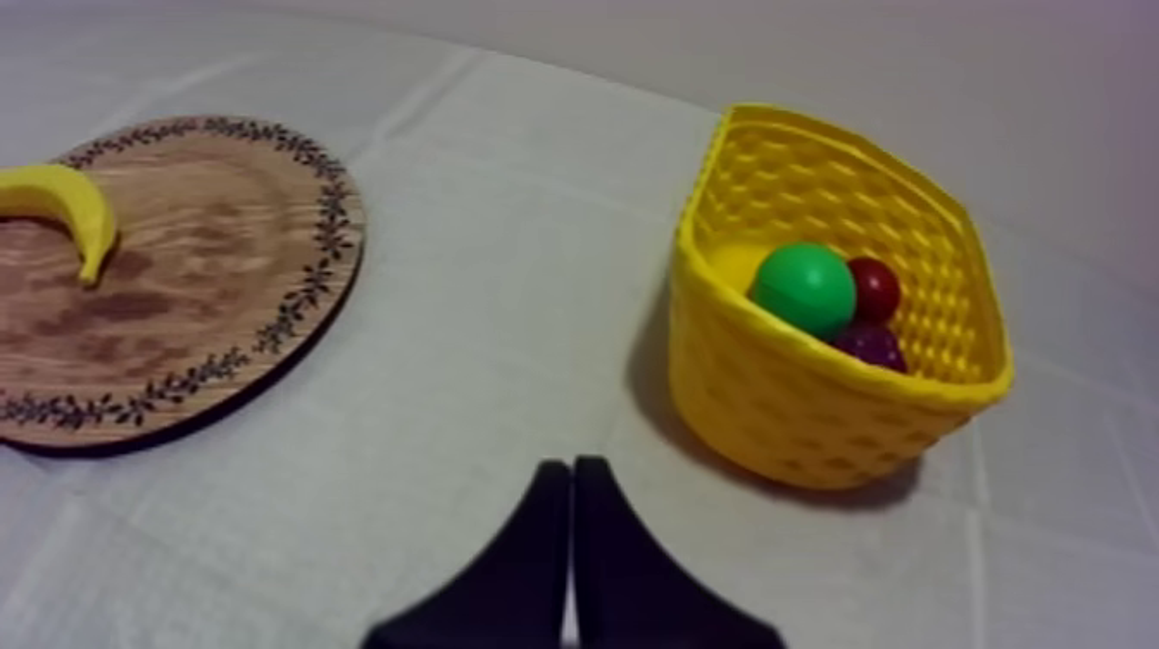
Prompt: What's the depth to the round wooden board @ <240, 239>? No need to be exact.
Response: ~0.37 m

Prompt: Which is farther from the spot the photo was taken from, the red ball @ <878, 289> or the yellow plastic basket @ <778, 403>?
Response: The red ball

